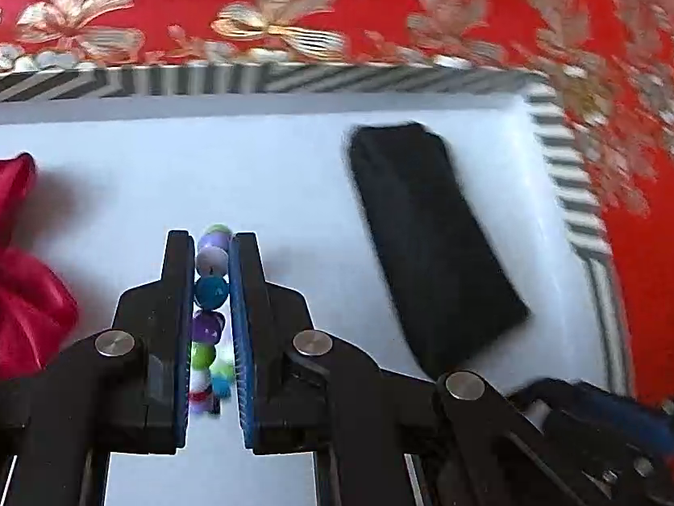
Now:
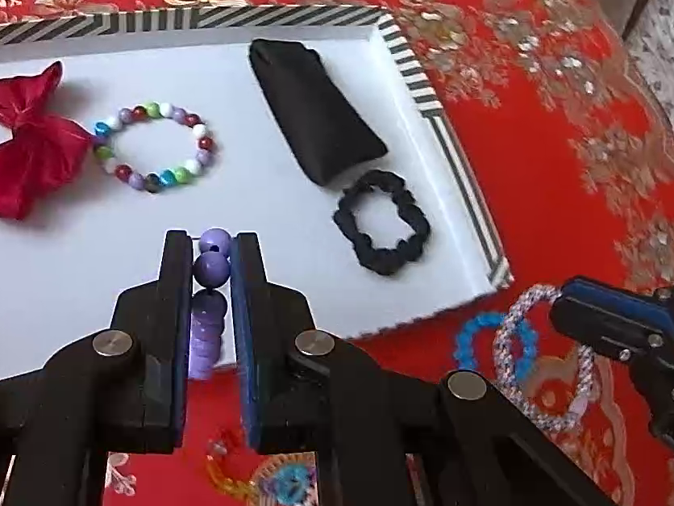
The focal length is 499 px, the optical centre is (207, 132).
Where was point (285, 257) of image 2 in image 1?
hidden
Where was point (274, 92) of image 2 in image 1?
[381, 219]
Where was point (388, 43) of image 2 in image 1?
[538, 129]
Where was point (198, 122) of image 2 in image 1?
hidden
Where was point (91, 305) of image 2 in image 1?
out of view
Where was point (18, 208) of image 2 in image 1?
out of view
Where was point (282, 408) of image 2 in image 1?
on the gripper
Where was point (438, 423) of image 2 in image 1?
on the gripper
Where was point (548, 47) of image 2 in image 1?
out of view
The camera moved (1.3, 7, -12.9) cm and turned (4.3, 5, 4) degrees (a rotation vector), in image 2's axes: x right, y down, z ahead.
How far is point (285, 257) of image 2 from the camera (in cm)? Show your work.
Match in image 1: hidden, so can't triangulate
Estimated depth ~ 27.6 cm
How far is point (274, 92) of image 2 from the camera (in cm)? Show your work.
Match in image 1: (381, 219)
Lens distortion: too large to triangulate
Estimated depth ~ 31.9 cm
